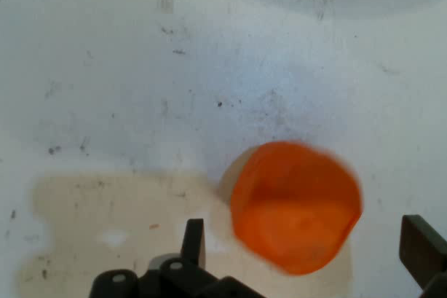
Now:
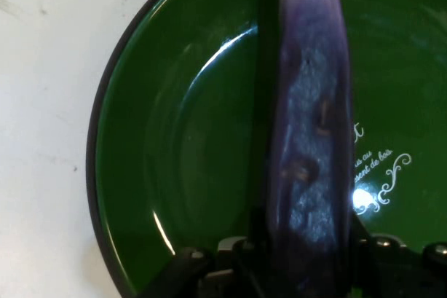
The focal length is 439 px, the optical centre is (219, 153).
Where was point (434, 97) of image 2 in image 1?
out of view
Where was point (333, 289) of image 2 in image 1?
out of view
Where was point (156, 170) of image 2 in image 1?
out of view
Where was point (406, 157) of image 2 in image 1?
out of view
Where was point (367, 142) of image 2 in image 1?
out of view
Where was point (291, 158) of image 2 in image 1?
out of view
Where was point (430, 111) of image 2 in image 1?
out of view
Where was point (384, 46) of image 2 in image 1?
out of view
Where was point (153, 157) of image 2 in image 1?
out of view
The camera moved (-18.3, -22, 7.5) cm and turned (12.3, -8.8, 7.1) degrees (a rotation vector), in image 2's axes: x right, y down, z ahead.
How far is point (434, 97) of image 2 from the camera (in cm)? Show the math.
In image 1: out of view, so can't triangulate
Estimated depth: about 22.0 cm
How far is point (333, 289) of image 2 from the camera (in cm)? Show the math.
In image 1: out of view, so can't triangulate
Estimated depth: about 14.8 cm
